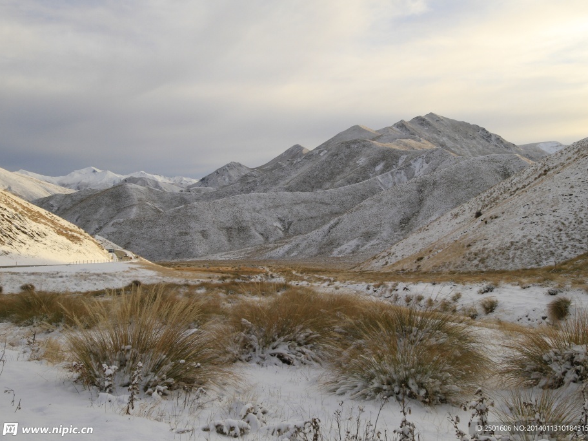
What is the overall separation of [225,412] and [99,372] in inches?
67.3

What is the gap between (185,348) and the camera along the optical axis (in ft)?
17.6

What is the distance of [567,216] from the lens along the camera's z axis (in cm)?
2768

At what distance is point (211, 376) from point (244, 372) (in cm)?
95

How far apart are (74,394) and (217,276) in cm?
2416

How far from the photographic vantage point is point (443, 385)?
4.90 m

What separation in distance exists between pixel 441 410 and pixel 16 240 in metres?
37.0

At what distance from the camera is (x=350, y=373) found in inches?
215

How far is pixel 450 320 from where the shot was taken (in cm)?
663

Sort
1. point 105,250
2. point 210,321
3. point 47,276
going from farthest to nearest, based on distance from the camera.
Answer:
point 105,250
point 47,276
point 210,321

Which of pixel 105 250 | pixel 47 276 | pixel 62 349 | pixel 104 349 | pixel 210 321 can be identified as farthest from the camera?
pixel 105 250

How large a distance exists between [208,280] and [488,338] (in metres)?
20.2

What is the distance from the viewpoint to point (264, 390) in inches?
212

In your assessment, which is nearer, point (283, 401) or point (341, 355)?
point (283, 401)

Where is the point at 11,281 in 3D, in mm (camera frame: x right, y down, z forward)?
(-13588, 2956, 17530)

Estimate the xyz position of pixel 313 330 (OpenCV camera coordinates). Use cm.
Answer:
(37, 215, 722)

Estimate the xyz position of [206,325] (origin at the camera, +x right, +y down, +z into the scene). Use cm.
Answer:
(-177, 214, 747)

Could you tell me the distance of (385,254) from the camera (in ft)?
163

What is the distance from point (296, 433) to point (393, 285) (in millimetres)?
15827

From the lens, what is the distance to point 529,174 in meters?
43.2

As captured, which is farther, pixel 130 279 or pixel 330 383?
pixel 130 279

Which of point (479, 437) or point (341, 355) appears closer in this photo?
point (479, 437)

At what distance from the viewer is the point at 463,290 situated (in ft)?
50.1
